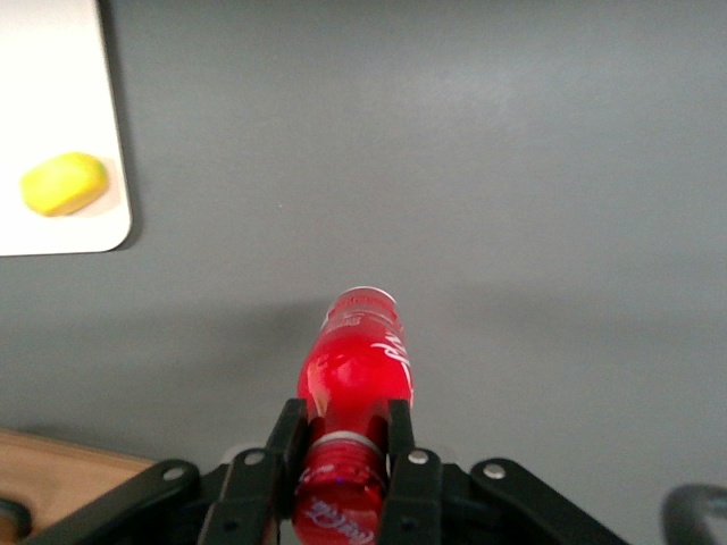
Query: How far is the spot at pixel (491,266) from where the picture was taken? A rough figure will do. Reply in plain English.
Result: The camera is 468 mm from the spot at pixel (491,266).
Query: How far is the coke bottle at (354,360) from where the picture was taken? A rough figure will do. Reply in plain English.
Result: The camera is 162 mm from the coke bottle at (354,360).
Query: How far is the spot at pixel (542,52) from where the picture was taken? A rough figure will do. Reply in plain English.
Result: The camera is 425 mm from the spot at pixel (542,52).
